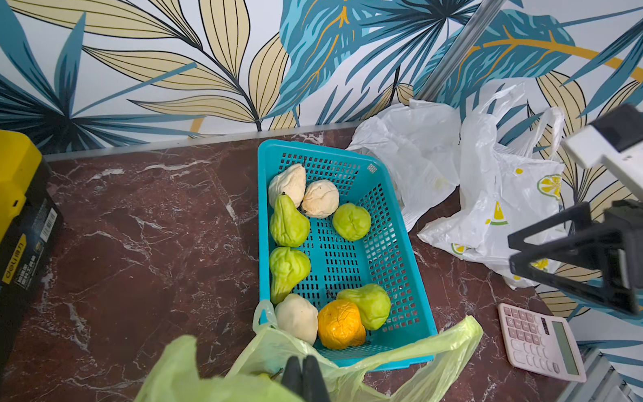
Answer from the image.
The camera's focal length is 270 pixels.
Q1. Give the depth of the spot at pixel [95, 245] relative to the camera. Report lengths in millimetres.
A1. 387 millimetres

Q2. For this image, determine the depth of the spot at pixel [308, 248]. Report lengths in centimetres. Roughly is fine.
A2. 52 centimetres

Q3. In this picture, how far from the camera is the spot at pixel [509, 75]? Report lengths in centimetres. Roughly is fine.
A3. 72 centimetres

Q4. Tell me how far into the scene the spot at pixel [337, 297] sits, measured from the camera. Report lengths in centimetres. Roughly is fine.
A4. 47 centimetres

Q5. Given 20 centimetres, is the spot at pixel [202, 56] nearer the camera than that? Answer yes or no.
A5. no

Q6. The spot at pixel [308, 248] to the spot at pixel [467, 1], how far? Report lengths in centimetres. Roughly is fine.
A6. 67 centimetres

